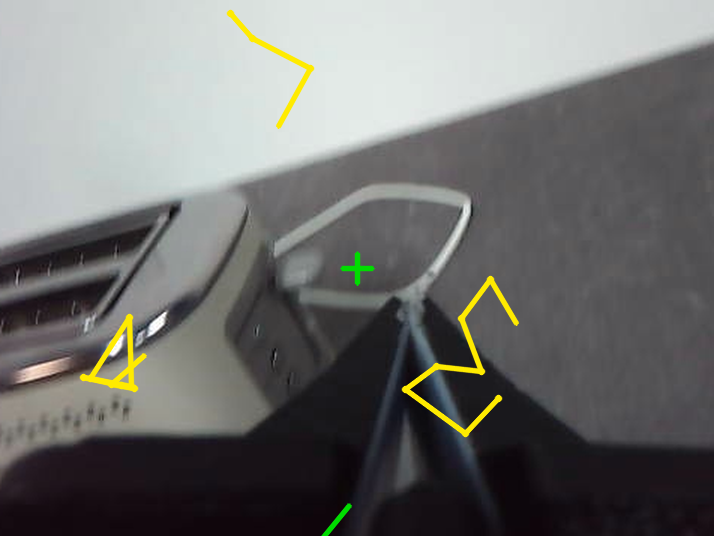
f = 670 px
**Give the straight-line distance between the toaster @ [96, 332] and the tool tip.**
24.5 cm

